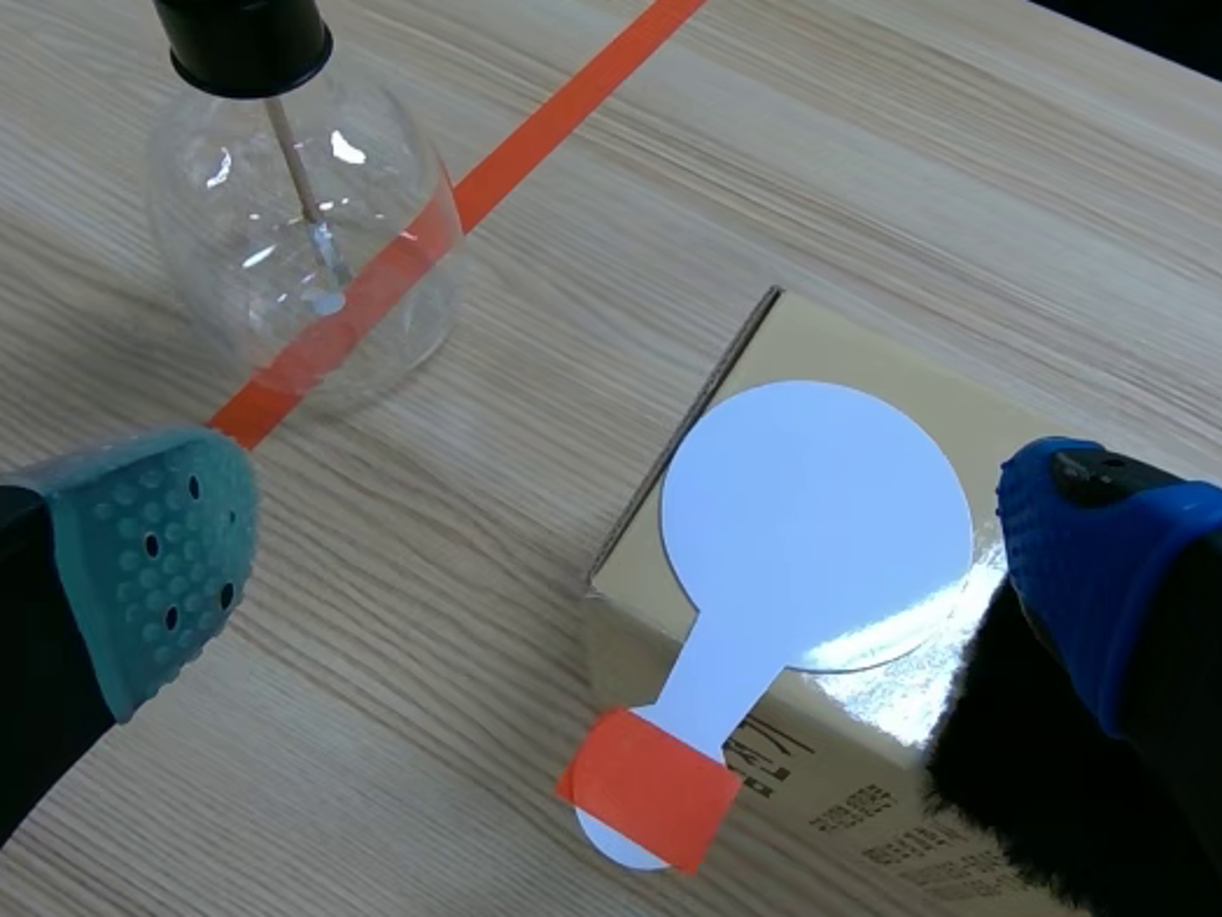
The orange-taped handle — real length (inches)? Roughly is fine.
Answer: 1 inch.
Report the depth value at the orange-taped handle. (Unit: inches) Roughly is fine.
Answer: 7 inches.
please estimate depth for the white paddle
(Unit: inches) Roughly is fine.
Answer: 8 inches.
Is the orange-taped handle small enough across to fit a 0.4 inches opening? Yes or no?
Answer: No.
